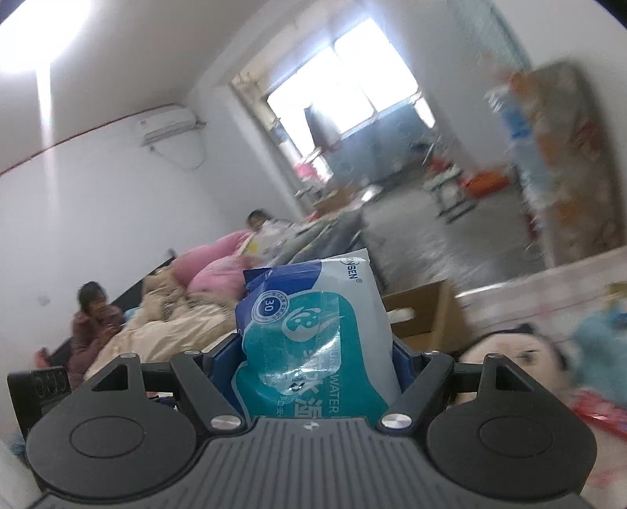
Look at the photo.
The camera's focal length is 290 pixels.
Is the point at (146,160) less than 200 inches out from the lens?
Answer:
Yes
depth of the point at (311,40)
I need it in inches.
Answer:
118 inches
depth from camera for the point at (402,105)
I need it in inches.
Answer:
126 inches
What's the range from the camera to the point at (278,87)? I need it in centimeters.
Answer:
378 centimeters
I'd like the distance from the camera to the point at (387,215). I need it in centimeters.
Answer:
307 centimeters
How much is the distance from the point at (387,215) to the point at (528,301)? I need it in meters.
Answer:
2.73 meters
